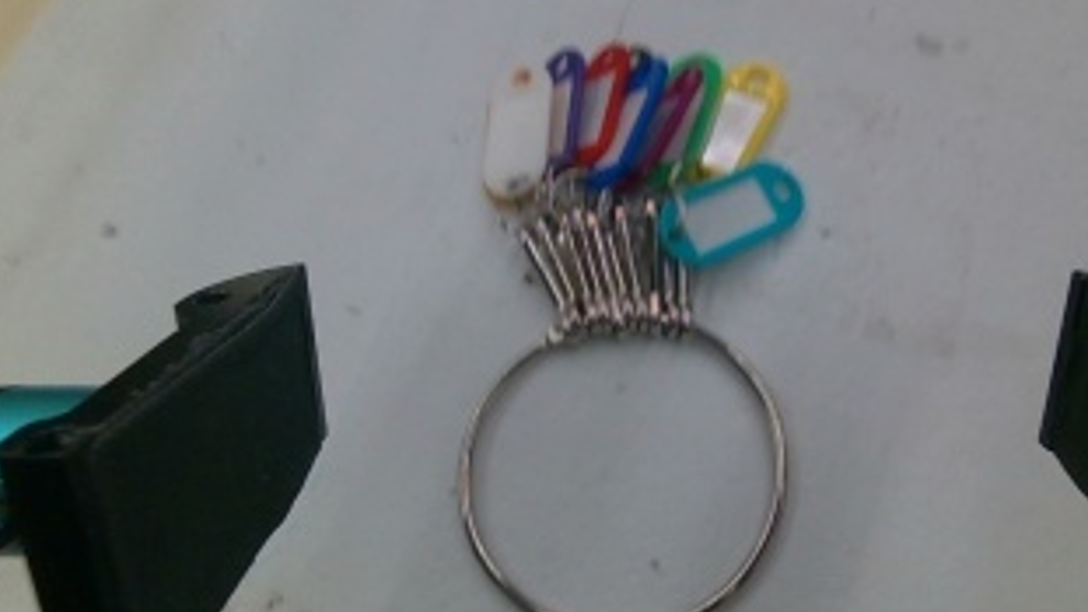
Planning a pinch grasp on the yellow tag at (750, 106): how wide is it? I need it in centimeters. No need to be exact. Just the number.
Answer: 2
